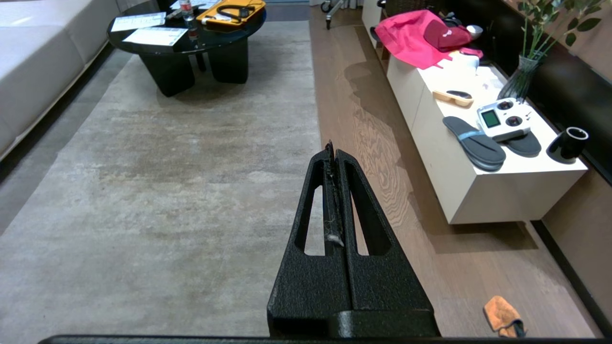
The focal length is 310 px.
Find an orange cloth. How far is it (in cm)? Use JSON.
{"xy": [501, 316], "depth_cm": 105.6}
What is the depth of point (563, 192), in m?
1.105
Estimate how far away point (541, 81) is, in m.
1.254
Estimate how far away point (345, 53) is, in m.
2.438
